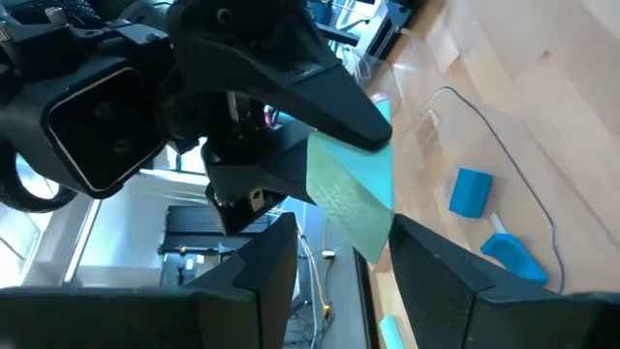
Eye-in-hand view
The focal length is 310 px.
What's the distance between the spot at pixel (x=122, y=226) and the spot at pixel (x=547, y=268) in mm? 4732mm
Farther one, the spot at pixel (x=122, y=226) or the spot at pixel (x=572, y=240)? the spot at pixel (x=122, y=226)
Measure the straight-line distance from the spot at pixel (x=132, y=58) to the spot at pixel (x=422, y=96). Report lengths in mm. 545mm
What distance is the spot at pixel (x=60, y=158) from the camera at in mm? 118mm
From where this photo was taken, how far away is the spot at pixel (x=282, y=166) in mm? 148mm
How much distance separates the camera from the spot at pixel (x=422, y=96) in mm? 588mm
How far is the spot at pixel (x=282, y=166) away from the spot at pixel (x=60, y=158) in mm? 87mm
Work out whether the spot at pixel (x=547, y=268) or the spot at pixel (x=132, y=58) is the more distant one. the spot at pixel (x=547, y=268)
